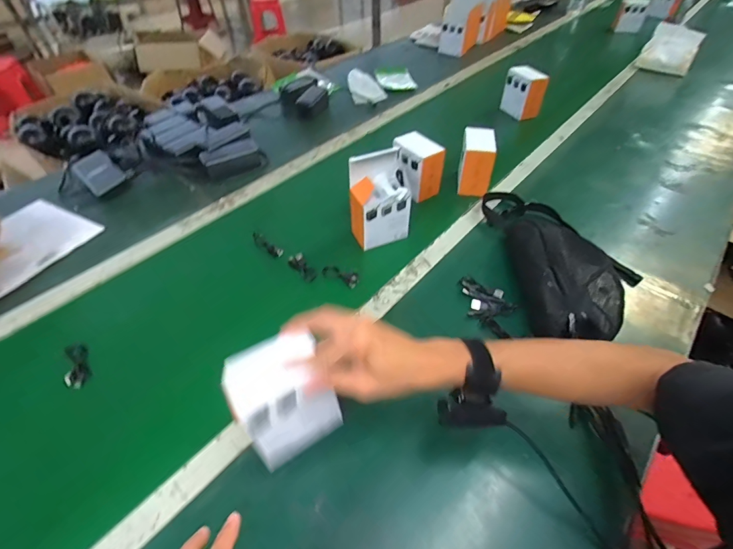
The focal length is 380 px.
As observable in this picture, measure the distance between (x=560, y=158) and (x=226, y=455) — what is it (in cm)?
90.5

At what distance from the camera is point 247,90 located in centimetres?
198.4

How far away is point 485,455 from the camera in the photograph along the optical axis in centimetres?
50.5

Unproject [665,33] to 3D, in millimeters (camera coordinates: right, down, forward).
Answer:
(1010, -815, 1289)

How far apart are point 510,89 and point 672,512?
1.059 m

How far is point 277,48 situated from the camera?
234.3 centimetres

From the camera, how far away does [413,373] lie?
0.395 m

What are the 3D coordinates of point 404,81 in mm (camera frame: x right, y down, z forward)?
(128, -661, 1304)

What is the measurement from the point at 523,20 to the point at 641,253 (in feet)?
5.257

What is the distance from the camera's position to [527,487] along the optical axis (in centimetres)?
49.0

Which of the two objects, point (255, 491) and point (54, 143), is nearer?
point (255, 491)

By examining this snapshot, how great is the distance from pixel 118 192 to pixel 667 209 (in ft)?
3.961

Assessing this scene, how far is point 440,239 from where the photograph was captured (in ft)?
2.469

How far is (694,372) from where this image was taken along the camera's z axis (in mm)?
358

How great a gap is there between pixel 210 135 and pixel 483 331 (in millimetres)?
818

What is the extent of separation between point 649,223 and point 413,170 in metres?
0.496

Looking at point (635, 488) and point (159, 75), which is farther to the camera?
point (159, 75)

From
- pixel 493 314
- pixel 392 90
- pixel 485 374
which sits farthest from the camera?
pixel 392 90

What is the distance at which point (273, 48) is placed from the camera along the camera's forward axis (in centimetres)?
232.9

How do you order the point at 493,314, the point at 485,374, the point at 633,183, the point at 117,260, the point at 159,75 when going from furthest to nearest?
1. the point at 159,75
2. the point at 633,183
3. the point at 117,260
4. the point at 493,314
5. the point at 485,374

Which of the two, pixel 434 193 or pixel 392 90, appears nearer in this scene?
pixel 434 193

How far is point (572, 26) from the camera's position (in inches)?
69.29

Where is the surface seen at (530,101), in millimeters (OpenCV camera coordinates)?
(468, -496, 1091)
